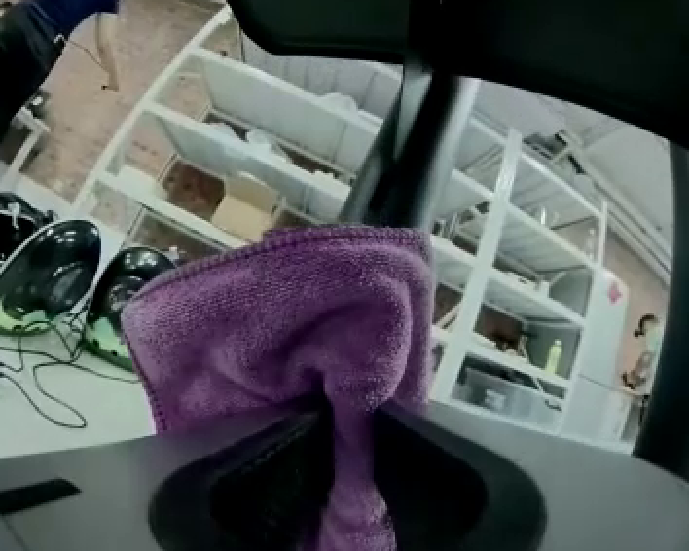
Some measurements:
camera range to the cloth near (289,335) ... 10.2cm.
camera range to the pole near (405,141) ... 14.6cm.
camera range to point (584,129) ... 212.1cm.
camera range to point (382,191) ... 14.1cm.
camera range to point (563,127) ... 207.9cm.
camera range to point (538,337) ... 203.5cm.
